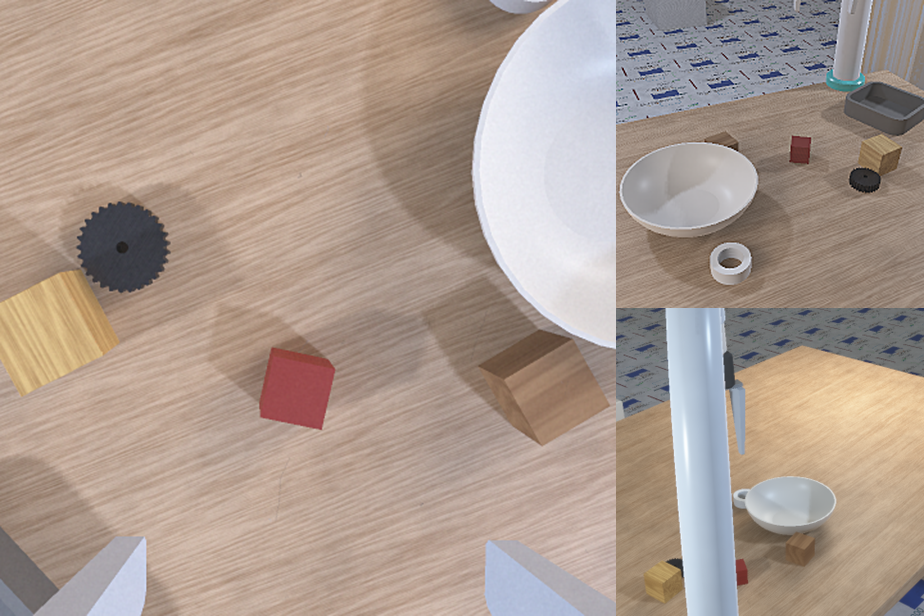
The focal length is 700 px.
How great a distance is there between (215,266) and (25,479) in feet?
0.532

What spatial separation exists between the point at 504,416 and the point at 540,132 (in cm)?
16.0

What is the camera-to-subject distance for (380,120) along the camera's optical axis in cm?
38.6

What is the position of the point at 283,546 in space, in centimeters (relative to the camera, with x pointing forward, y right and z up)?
(40.3, -1.5, -13.8)

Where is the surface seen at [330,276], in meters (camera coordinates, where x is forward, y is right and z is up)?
(0.391, 0.012, 0.018)

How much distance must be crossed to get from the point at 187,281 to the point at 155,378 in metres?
0.057

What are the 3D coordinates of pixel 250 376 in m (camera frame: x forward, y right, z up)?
(0.393, -0.032, -0.039)

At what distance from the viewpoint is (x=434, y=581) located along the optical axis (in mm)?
413

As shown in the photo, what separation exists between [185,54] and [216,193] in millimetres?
77

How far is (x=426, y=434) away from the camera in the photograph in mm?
404

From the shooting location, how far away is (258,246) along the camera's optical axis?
386 millimetres

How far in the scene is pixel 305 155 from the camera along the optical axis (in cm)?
38.4

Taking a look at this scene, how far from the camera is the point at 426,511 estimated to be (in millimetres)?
409

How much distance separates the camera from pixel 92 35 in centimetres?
36.8

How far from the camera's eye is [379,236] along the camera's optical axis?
1.285ft

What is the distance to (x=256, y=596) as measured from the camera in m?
0.404
